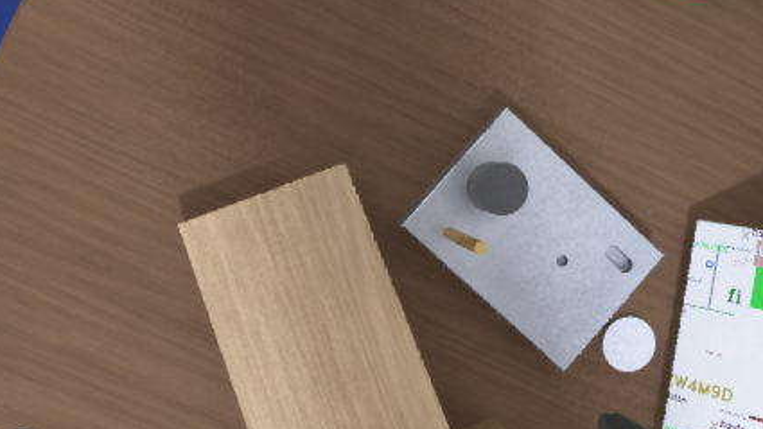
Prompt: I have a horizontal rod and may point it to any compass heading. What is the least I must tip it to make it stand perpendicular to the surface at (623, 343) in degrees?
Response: 90 deg

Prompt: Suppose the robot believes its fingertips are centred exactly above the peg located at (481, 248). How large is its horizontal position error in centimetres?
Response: 5 cm

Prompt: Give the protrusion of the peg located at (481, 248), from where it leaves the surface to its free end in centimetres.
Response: 5 cm

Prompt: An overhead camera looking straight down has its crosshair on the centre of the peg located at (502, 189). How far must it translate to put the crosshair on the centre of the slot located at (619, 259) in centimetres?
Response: 5 cm

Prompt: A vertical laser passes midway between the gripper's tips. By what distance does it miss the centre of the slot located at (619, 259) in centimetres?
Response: 11 cm

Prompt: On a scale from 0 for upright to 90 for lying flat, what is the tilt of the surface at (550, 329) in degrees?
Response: 90 deg

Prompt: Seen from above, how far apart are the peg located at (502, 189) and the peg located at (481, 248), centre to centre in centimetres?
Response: 2 cm

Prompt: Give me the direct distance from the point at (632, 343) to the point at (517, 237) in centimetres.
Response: 6 cm

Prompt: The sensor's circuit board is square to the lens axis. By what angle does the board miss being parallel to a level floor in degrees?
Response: 8 deg

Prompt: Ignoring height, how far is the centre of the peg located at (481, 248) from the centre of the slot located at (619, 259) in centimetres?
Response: 6 cm

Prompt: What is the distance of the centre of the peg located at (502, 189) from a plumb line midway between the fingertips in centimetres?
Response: 7 cm

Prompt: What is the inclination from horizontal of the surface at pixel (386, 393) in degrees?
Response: 17 deg

